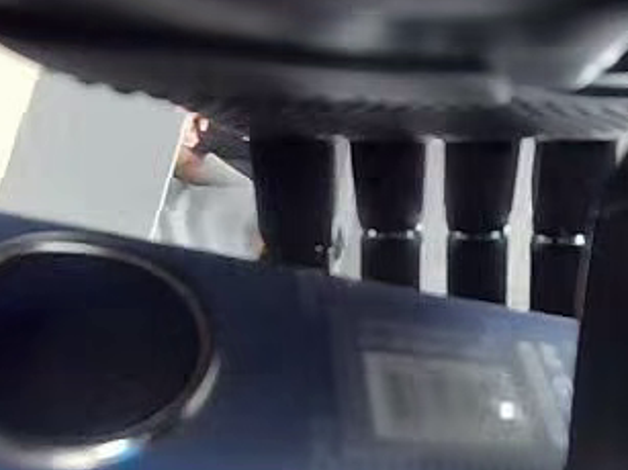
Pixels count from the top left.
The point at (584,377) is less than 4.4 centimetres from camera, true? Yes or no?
No
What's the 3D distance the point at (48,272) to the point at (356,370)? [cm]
3.5 centimetres
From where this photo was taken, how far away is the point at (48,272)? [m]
0.070 metres
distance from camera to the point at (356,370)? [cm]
7.5 centimetres
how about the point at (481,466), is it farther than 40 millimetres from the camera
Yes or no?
Yes
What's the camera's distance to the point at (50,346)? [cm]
6.6 centimetres
